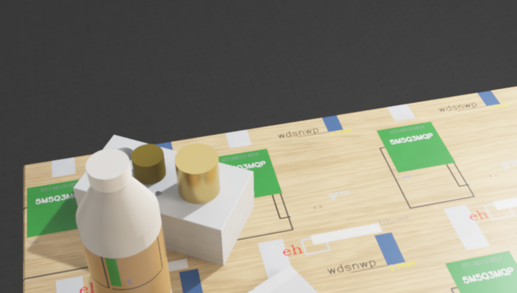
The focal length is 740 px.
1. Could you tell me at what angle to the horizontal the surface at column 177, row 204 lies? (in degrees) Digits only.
0
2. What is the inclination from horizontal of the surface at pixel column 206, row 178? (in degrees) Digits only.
90
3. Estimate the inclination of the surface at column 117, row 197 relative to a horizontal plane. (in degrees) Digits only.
62
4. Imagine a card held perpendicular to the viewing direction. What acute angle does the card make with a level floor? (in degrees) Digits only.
47
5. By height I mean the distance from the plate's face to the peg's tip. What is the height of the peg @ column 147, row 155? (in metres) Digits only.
0.023
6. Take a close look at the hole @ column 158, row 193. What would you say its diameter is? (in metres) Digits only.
0.006
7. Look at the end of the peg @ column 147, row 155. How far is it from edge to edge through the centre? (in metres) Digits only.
0.029
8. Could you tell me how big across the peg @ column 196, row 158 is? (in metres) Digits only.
0.037
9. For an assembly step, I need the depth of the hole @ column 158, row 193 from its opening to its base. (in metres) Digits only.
0.006
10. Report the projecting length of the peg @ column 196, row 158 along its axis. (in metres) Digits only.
0.037
